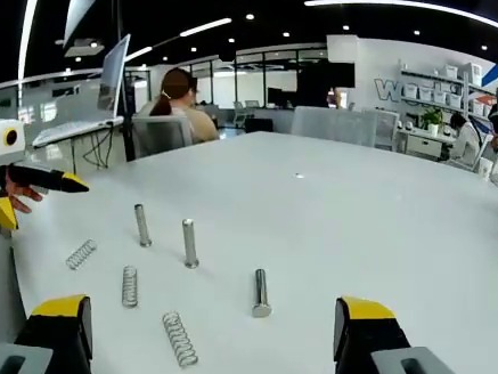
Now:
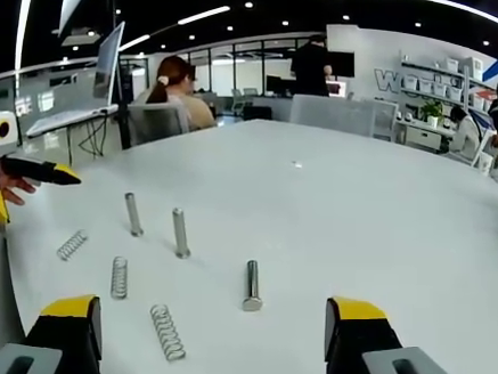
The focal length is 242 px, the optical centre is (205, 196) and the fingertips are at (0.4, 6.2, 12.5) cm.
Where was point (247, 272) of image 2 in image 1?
[255, 280]
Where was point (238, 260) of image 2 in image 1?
[246, 269]
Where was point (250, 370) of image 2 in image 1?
out of view
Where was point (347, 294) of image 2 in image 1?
[355, 295]
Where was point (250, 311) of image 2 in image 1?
[259, 318]
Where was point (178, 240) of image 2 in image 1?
[187, 250]
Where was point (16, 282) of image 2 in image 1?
[24, 290]
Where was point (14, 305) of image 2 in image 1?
[22, 313]
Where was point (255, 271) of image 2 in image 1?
[264, 279]
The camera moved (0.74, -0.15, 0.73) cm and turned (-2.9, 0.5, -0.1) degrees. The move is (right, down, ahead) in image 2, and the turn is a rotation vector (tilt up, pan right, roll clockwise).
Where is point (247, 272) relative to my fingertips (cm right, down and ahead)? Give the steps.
Match in image 1: (255, 280)
Lens distortion: small
Without the rotation = (255, 280) rotated by (2.9, -0.5, 0.1) degrees = (252, 266)
Shift in y = 266 - 272 = -6 px, too small to triangulate
Estimated depth ≈ 23.7 cm
Right of the camera ≈ 4.3 cm
Down from the camera ≈ 7.8 cm
From the fingertips = (right, down, depth) - fingertips = (4.3, 7.8, 23.7) - (0.4, 6.2, 12.5) = (3.9, 1.6, 11.2) cm
Would the fingertips close on that exact spot? no
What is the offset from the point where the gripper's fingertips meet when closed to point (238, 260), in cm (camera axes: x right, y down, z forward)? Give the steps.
Match in image 1: (246, 269)
Lens distortion: small
Without the rotation = (246, 269) rotated by (2.9, -0.5, 0.1) degrees = (243, 256)
Shift in x = 243 - 238 = 5 px, too small to triangulate
Estimated depth ≈ 25.6 cm
Right of the camera ≈ 3.7 cm
Down from the camera ≈ 7.0 cm
From the fingertips = (right, down, depth) - fingertips = (3.7, 7.0, 25.6) - (0.4, 6.2, 12.5) = (3.3, 0.8, 13.1) cm
Would the fingertips close on that exact spot? no
